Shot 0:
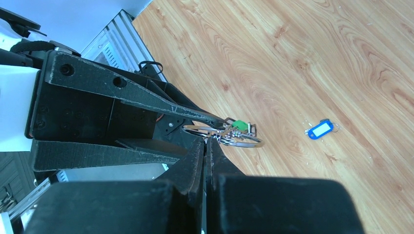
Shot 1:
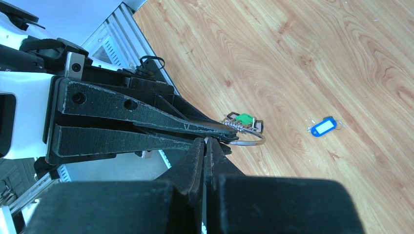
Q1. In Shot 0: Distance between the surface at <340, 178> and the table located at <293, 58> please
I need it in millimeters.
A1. 256 mm

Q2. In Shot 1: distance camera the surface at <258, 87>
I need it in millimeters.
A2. 464 mm

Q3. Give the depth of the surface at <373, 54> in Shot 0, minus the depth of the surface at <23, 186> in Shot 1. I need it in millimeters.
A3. -1544 mm

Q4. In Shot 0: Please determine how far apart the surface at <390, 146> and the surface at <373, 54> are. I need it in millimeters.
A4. 174 mm

